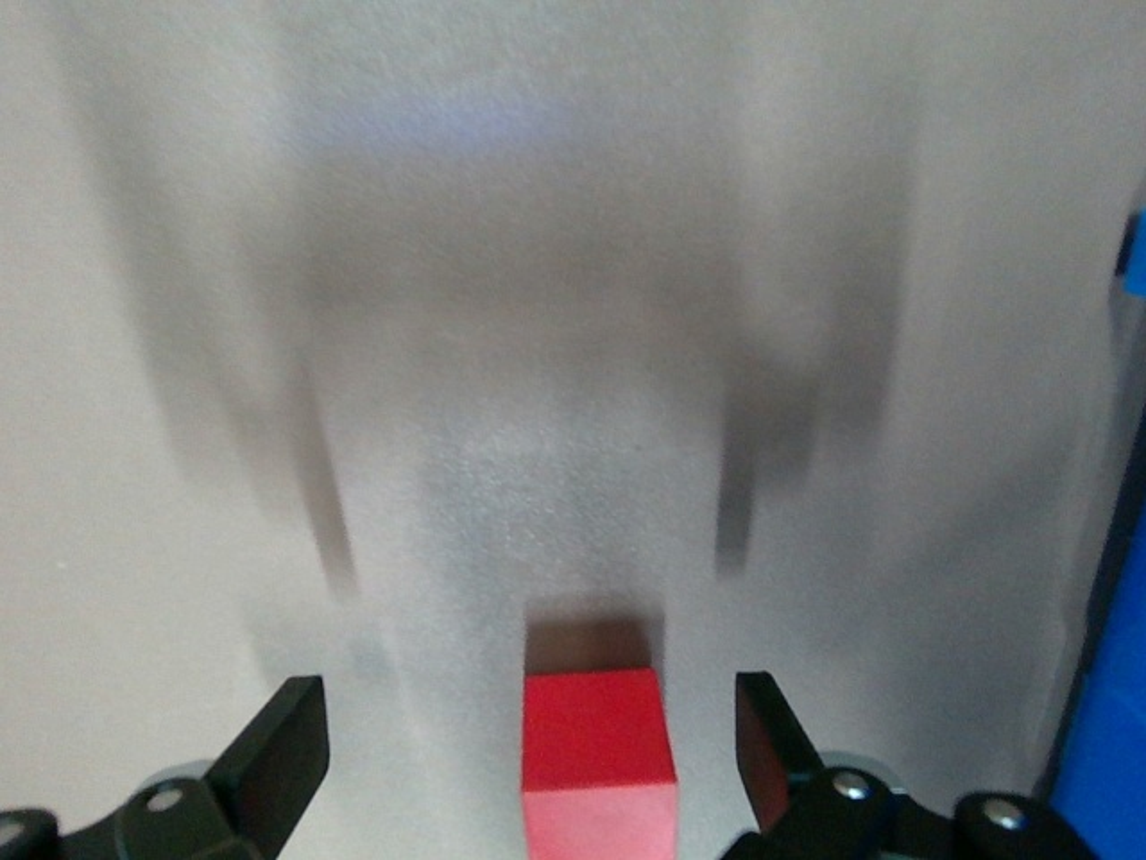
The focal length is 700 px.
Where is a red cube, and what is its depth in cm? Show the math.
Location: (598, 778)
Edges: (523, 764), (672, 764)
Span in the image = 672 - 523 = 149 px
Physical span ≈ 3.3 cm
Distance from the camera = focal length * physical span / span in the image = 700 * 3.3 / 149 = 15.5 cm
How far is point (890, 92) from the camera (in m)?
0.13
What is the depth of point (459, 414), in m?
0.15
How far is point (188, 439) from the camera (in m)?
0.15
